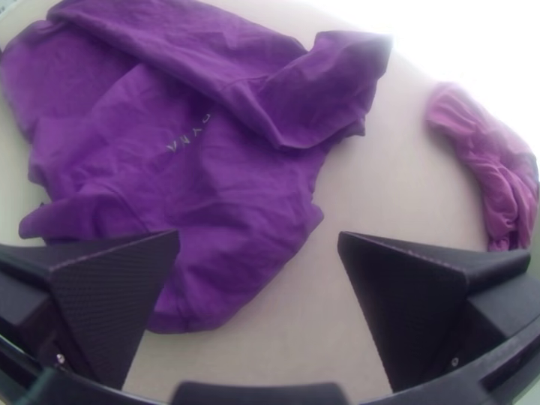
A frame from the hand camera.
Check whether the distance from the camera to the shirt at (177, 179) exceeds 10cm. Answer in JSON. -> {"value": true}
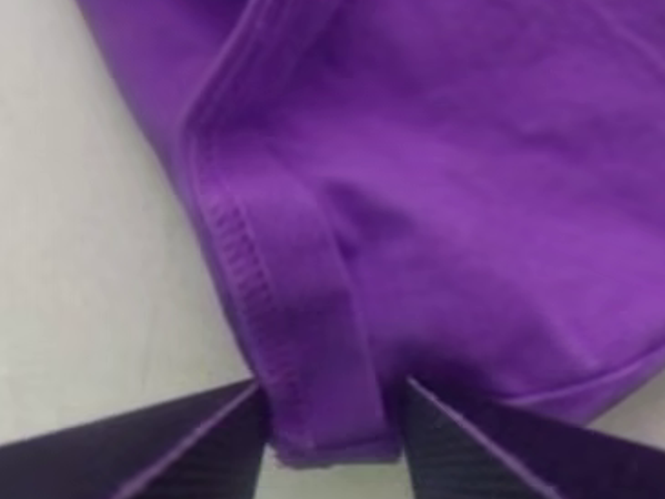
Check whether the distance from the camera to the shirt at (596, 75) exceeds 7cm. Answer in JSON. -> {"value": true}
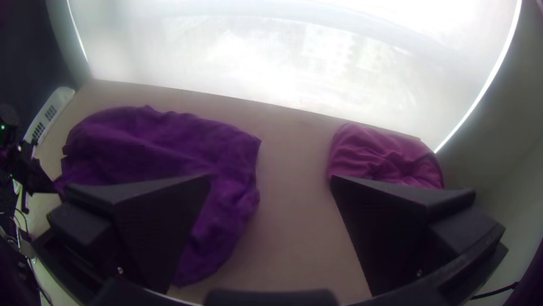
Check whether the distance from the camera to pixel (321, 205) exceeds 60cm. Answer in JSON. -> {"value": false}
